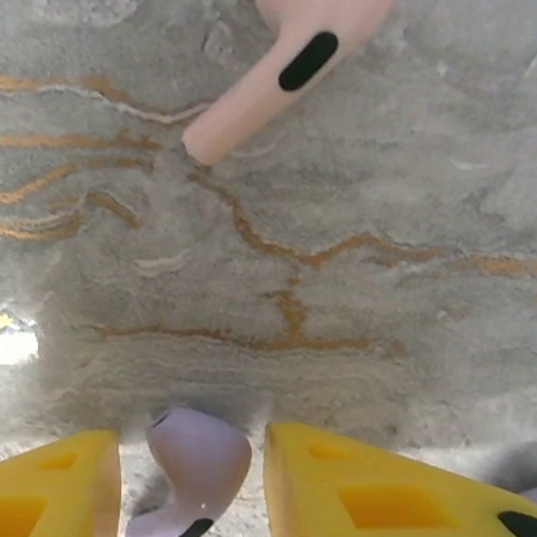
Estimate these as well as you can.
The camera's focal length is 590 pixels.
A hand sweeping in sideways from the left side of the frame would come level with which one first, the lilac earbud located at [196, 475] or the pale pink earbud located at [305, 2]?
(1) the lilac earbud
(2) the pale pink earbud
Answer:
(1)
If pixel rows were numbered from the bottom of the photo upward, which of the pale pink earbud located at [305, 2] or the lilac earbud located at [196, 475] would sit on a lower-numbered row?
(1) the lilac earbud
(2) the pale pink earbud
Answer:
(1)
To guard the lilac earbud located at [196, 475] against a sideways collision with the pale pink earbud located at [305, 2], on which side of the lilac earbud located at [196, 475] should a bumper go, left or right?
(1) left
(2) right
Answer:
(2)
